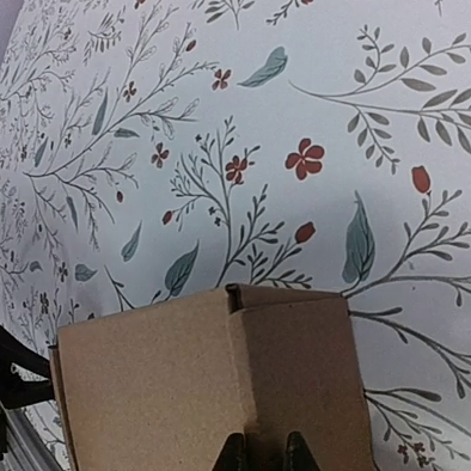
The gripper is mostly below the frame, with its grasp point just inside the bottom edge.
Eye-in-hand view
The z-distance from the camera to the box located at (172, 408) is 107mm.
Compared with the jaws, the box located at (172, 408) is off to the left.
